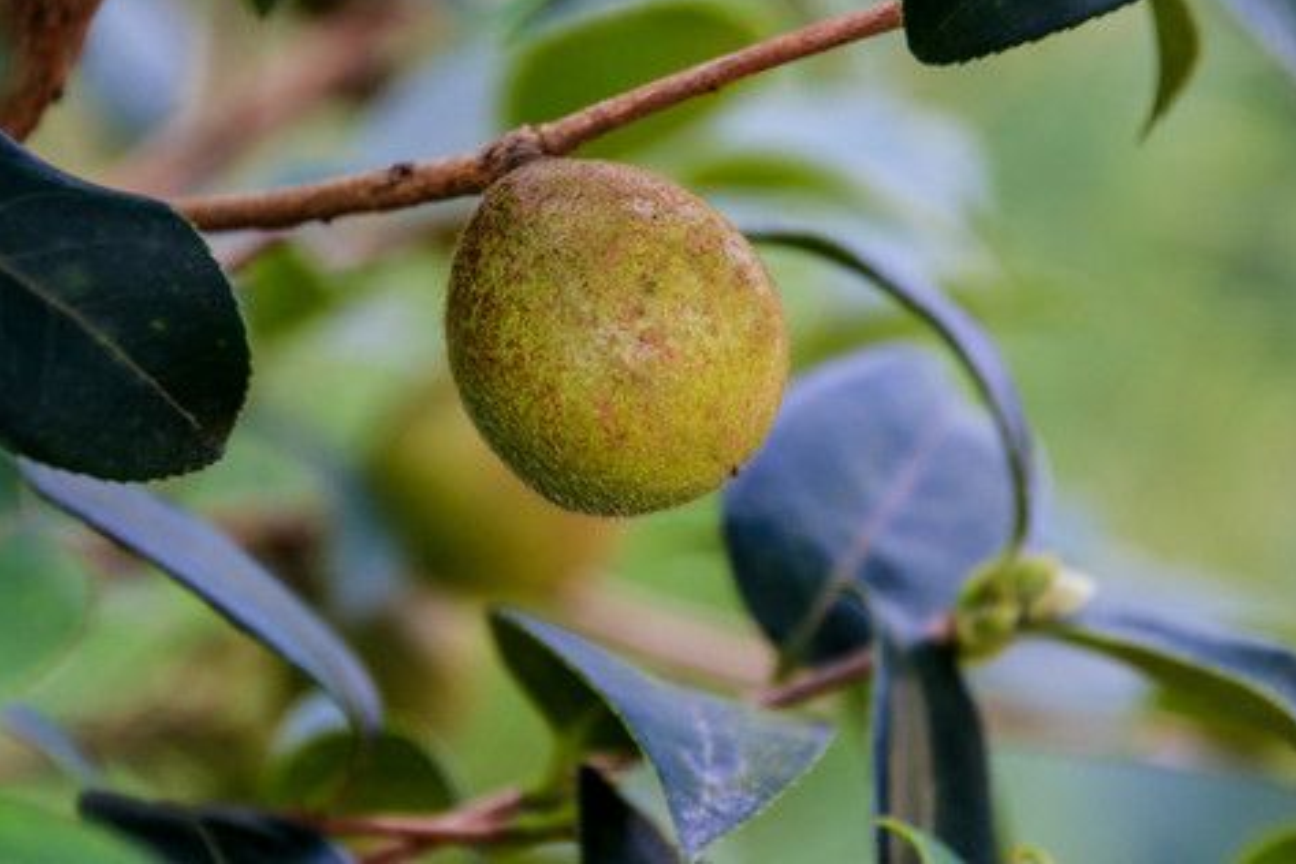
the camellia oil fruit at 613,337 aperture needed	3.3 cm
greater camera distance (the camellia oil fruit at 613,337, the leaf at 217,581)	the leaf
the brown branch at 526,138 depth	23.0 cm
